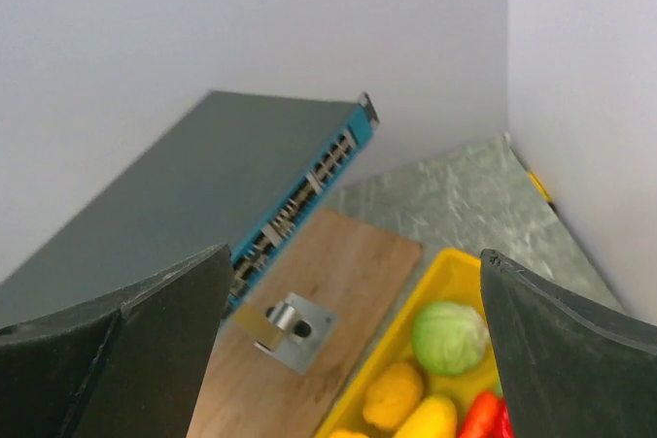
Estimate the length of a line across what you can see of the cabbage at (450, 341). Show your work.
Physical span ≈ 8.8 cm
Edges: (450, 302), (450, 375)
Apparent span = 375 - 302 = 73 px
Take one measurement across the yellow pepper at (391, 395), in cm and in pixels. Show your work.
Physical span ≈ 5.6 cm
Edges: (375, 380), (409, 412)
Apparent span = √((409 - 375)² + (412 - 380)²) = 47 px
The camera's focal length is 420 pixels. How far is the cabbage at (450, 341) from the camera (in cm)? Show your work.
Depth = focal length · physical span / apparent span = 420 · 8.8 / 73 = 50.6 cm
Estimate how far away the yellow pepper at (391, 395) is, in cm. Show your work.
Depth = focal length · physical span / apparent span = 420 · 5.6 / 47 = 50.0 cm
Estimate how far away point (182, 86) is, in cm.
61.1
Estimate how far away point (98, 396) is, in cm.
7.8
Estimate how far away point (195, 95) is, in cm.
62.5
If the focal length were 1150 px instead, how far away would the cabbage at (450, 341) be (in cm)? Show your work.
Depth = focal length · physical span / apparent span = 1150 · 8.8 / 73 = 138.6 cm
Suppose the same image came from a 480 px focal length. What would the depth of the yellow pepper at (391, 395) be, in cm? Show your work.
Depth = focal length · physical span / apparent span = 480 · 5.6 / 47 = 57.2 cm
